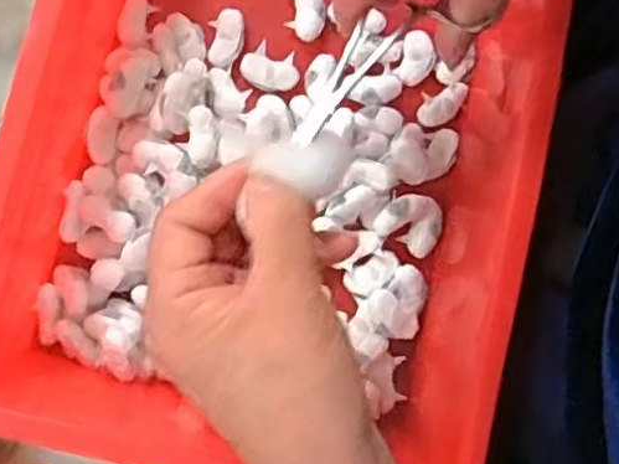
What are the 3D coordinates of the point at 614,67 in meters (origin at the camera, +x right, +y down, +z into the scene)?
(0.186, -0.102, 0.444)

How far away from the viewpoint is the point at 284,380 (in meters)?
0.258

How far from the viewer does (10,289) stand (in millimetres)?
395

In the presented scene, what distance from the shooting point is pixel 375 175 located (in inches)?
16.08

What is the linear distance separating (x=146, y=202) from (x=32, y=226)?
6.7 centimetres

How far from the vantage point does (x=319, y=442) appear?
261 millimetres

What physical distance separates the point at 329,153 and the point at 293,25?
0.504 feet

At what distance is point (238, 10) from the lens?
1.358ft

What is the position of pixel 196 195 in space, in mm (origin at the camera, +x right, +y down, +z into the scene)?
(-44, -15, 284)

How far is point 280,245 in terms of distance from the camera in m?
0.265

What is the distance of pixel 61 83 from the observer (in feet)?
1.303

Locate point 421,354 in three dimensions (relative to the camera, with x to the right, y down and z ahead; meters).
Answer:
(0.062, 0.066, 0.428)

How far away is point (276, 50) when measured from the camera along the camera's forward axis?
41.7cm

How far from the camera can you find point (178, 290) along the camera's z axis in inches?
10.74
